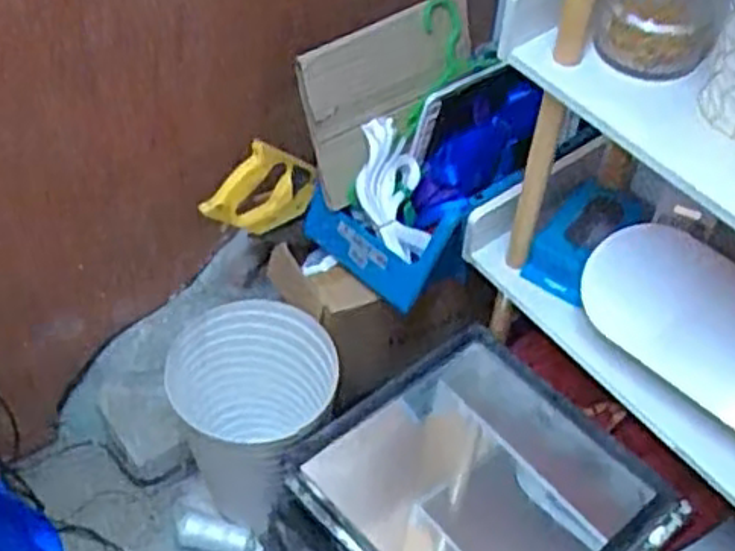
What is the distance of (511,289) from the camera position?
1188mm

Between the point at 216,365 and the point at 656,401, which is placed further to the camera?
the point at 216,365

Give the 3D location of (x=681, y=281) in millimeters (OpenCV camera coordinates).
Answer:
(350, 7, 1034)

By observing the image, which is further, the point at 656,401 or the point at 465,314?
the point at 465,314

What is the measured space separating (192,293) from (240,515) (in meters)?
0.35

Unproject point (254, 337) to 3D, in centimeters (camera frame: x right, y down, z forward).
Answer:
(-14.7, 8.1, 119.0)

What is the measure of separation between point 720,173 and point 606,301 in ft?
0.78

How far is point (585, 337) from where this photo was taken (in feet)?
3.65

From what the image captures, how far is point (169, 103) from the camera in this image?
1321 millimetres

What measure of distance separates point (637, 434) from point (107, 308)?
804 mm

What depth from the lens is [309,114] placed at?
1.18 meters

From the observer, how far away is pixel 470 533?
1598 mm

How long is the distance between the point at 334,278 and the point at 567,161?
0.34 m

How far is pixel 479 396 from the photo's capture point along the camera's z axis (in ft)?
4.16

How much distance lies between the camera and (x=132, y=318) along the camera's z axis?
143.9cm

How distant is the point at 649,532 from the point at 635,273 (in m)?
0.29

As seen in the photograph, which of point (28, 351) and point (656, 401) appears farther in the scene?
point (28, 351)

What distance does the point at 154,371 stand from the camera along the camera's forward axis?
143.8 cm

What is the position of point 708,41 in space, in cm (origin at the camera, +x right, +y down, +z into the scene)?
(32.5, -22.3, 88.4)

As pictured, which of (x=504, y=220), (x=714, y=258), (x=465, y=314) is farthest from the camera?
(x=465, y=314)

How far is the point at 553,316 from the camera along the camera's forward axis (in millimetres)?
1141

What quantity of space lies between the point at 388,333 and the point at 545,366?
24.8 cm

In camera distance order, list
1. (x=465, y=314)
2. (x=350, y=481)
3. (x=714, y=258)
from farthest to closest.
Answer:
1. (x=350, y=481)
2. (x=465, y=314)
3. (x=714, y=258)
